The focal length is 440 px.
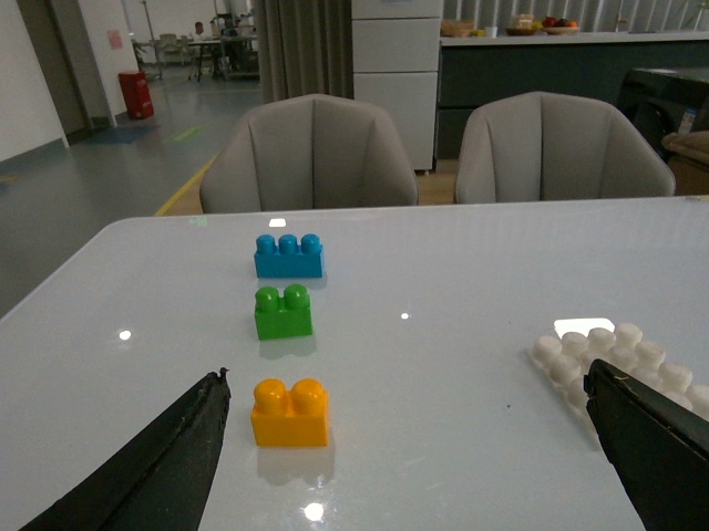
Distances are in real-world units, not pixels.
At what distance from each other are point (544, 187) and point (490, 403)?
0.766 meters

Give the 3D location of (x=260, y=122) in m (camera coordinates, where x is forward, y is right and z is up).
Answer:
(1.043, -0.221, 0.355)

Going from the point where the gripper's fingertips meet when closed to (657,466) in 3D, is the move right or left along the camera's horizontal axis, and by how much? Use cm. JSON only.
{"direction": "right", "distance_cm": 4.6}

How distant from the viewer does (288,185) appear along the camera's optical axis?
42.08 inches

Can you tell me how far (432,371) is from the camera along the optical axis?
47.1 centimetres

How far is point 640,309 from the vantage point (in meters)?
0.555

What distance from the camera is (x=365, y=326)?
542 millimetres

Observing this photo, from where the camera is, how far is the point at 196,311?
1.911 feet

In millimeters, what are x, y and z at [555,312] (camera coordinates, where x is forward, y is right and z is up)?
(557, 254, -51)

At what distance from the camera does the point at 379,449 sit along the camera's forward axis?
385 mm

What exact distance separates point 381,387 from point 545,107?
0.838 m

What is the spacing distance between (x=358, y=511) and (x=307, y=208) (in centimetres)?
83.6

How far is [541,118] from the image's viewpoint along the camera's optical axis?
1.000 metres

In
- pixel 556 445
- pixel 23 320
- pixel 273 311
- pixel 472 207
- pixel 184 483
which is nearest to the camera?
pixel 184 483

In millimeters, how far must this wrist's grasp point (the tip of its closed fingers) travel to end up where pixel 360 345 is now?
414

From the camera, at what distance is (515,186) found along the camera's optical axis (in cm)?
102.6

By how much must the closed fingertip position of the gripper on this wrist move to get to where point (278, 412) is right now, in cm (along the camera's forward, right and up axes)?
(26.9, -7.2, -9.6)

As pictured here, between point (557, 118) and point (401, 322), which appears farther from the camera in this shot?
point (557, 118)

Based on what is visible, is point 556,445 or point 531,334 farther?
point 531,334

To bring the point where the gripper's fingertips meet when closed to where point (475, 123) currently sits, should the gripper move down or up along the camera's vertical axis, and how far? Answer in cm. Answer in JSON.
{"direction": "up", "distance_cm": 35.6}

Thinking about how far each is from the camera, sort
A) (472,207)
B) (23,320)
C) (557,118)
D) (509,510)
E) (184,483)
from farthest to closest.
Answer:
1. (557,118)
2. (472,207)
3. (23,320)
4. (509,510)
5. (184,483)

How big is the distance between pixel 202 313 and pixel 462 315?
33.5 centimetres

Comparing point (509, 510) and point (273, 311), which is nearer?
point (509, 510)

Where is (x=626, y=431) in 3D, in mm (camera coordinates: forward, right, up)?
(86, 53, -31)

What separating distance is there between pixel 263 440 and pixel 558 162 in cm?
93.0

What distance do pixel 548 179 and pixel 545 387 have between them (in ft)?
2.392

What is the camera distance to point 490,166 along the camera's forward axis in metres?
0.996
